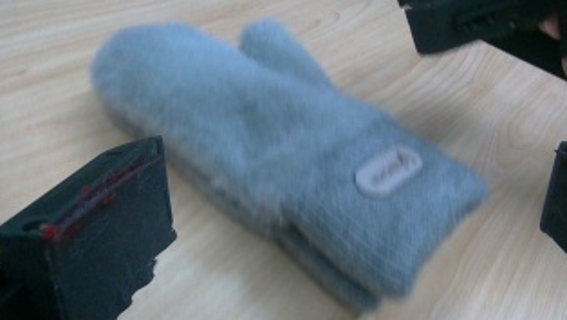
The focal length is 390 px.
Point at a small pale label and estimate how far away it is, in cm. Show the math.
Location: (389, 170)
Edge pixels: (377, 156), (399, 185)
Apparent size = sqrt((399 - 377)^2 + (185 - 156)^2) = 36 px
Real size ≈ 1.7 cm
Distance = focal length * real size / apparent size = 390 * 1.7 / 36 = 18.4 cm
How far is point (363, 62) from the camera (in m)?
0.364
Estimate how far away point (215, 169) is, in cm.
18.8
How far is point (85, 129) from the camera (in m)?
0.240
